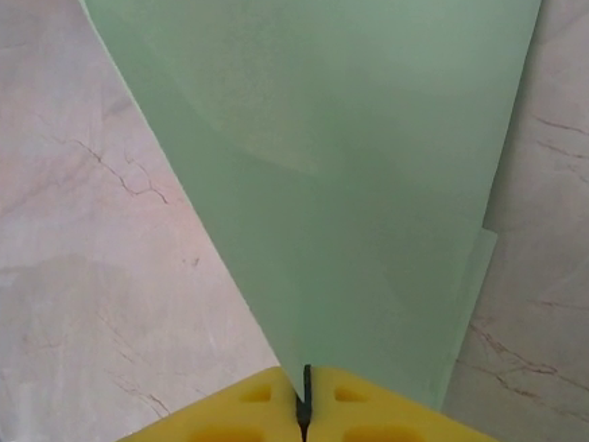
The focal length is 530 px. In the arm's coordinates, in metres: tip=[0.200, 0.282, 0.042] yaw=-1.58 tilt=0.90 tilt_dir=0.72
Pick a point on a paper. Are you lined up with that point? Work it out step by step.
Paper: pixel (330, 101)
Going straight down, the gripper lands at: (382, 377)
Gap right in the image ≈ -0.009 m
Gap up in the image ≈ 0.062 m
Image right, in the arm's axes = (cos(yaw), sin(yaw)) = (cos(-1.58), sin(-1.58)) = (-0.009, -1.000)
Image up, in the arm's axes = (-sin(yaw), cos(yaw)) = (1.000, -0.009)
Move = gap right × image right + gap up × image up = -0.009 × (-0.009, -1.000) + 0.062 × (1.000, -0.009) = (0.062, 0.008) m
New position = tip + move = (0.200, 0.282) + (0.062, 0.008) = (0.262, 0.290) m
Distance to move = √(0.062² + 0.008²) = 0.063 m
Lined up (within 0.02 m)? 0.063 ≥ 0.02, so no
